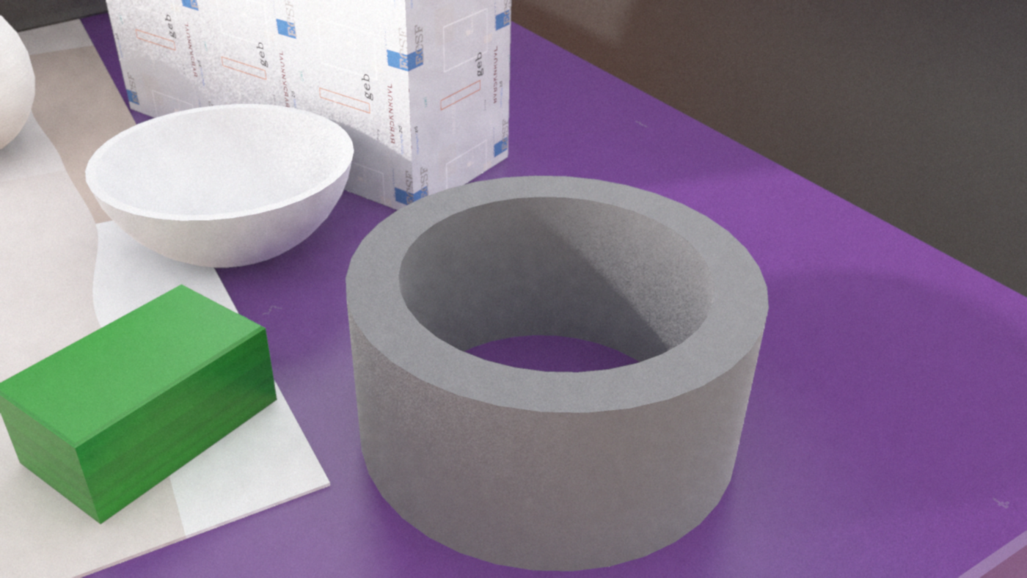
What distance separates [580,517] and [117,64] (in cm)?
37.0

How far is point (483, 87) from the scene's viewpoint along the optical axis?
1.146 ft

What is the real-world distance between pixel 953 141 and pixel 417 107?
33.1 centimetres

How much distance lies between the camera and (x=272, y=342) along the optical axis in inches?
10.92

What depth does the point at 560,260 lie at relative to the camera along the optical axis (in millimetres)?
268

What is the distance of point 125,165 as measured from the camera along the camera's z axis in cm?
31.6

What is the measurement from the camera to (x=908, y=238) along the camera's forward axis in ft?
1.102

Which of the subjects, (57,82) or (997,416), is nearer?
(997,416)

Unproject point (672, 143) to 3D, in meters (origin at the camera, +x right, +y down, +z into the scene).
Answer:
(0.068, -0.062, 0.397)

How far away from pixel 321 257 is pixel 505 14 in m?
0.115

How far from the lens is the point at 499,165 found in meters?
0.376

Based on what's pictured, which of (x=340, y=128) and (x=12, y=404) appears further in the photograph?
(x=340, y=128)

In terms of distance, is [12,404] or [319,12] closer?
[12,404]

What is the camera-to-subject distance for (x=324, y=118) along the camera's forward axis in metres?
0.332

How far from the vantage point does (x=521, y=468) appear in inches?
7.59

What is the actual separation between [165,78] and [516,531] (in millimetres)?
274

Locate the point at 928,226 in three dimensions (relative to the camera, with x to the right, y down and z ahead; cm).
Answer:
(23.9, -3.6, 53.4)
